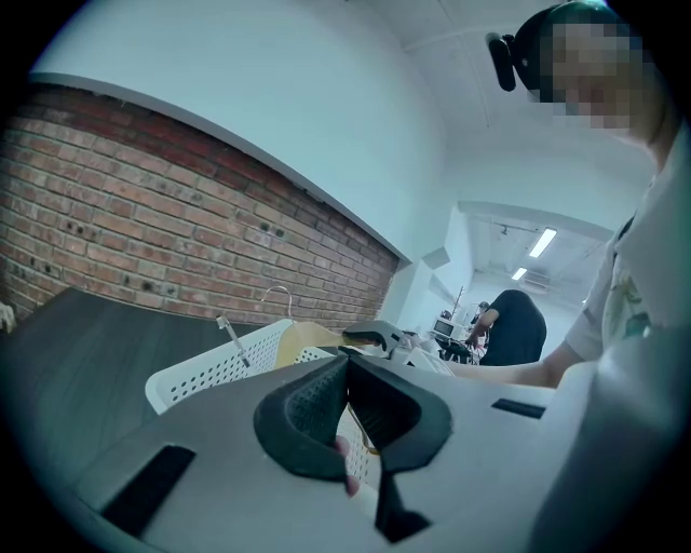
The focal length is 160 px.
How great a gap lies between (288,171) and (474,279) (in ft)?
17.533

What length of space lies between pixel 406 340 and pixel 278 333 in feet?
1.014

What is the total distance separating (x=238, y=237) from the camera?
0.573 metres

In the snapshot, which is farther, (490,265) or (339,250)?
(490,265)

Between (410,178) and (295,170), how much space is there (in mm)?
895

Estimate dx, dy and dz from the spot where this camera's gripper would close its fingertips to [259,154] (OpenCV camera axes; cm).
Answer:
(-32.1, -49.0, 35.3)

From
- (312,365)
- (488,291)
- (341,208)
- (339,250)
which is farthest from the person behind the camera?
(488,291)

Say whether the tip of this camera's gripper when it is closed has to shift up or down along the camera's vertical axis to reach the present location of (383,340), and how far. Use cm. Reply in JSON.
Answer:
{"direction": "down", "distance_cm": 4.7}

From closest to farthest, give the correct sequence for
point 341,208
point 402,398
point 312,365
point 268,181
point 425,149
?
point 402,398
point 312,365
point 268,181
point 341,208
point 425,149

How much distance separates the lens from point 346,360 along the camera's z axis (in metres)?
0.100

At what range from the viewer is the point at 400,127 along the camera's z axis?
84.2 centimetres

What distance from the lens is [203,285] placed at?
52.0 centimetres

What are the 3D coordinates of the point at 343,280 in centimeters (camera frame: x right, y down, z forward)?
(-2.0, 2.4, 104.2)

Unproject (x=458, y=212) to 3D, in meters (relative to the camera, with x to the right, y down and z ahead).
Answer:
(1.078, -0.625, 1.340)

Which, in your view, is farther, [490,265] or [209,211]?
[490,265]

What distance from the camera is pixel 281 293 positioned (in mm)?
769

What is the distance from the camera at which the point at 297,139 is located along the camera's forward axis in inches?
19.47

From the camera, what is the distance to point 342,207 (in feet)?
2.493

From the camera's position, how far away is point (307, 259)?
82.4 centimetres

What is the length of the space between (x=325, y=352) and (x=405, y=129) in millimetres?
1409

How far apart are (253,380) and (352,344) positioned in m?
0.242

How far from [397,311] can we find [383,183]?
101.1 centimetres

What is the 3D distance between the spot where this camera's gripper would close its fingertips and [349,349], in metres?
0.187

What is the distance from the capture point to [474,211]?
129.0 cm

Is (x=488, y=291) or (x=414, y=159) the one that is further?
(x=488, y=291)

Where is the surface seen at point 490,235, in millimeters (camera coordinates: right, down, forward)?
(3146, -891, 2834)

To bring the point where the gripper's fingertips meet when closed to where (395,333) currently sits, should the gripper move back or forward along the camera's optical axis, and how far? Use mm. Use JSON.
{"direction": "forward", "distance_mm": 125}
